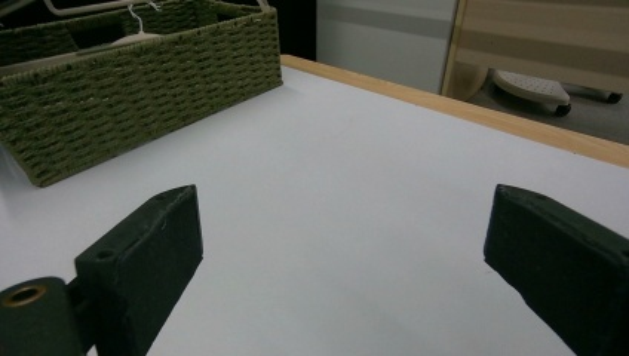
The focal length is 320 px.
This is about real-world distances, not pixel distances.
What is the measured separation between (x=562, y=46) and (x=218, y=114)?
128.6 cm

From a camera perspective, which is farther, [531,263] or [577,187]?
[577,187]

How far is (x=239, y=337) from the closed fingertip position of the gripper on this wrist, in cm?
16.0

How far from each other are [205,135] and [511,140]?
391mm

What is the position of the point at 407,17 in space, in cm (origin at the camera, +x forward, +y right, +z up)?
(140.6, 40.9, 70.4)

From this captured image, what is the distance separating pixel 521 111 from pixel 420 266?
5.732ft

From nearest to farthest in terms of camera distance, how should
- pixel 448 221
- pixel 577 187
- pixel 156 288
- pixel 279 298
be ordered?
pixel 156 288, pixel 279 298, pixel 448 221, pixel 577 187

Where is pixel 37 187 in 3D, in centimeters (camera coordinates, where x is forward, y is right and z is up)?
(36.8, -31.8, -1.1)

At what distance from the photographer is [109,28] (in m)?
0.56

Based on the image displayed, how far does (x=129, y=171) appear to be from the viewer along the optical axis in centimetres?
38.3

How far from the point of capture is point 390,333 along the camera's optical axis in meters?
0.22

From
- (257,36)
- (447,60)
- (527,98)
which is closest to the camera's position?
(257,36)

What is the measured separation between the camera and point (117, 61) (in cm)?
37.1

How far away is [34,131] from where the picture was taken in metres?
0.34

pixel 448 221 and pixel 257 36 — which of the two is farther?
pixel 257 36

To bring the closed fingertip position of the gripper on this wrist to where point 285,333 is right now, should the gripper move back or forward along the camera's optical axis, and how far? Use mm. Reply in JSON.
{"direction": "forward", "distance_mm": 108}

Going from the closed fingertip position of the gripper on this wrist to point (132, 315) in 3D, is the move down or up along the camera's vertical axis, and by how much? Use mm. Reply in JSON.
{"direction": "down", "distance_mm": 21}

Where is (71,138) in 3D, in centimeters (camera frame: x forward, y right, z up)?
(36.7, -27.8, 4.5)

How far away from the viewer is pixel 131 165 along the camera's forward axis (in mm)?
392

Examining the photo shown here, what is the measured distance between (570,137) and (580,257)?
461 millimetres

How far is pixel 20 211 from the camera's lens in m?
0.34

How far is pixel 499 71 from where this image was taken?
176.0 centimetres

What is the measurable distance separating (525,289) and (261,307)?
0.631ft

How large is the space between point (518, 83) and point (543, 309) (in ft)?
6.33

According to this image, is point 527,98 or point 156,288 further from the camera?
point 527,98

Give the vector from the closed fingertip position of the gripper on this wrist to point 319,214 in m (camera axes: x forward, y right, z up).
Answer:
(0.197, -0.003, -0.029)

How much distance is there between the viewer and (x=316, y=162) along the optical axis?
1.235ft
